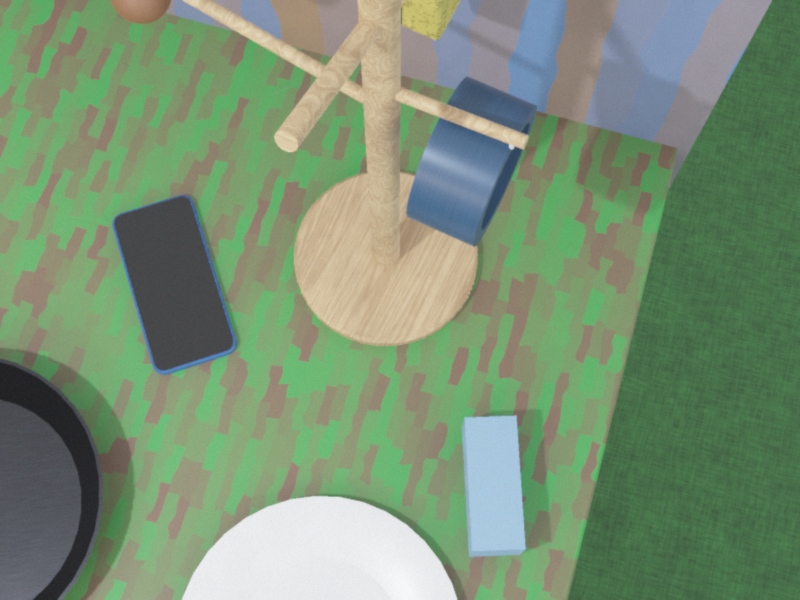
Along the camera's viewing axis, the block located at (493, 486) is 38.7 in out.
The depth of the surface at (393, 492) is 40.3 in.
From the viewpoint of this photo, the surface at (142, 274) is 42.1 in away.
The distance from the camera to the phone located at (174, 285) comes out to 42.0 in.
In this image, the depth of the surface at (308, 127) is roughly 24.5 in.
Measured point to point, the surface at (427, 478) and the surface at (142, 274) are 11.8 in apart.
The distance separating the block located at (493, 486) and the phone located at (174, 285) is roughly 12.7 in.
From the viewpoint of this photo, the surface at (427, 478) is 40.5 in away.
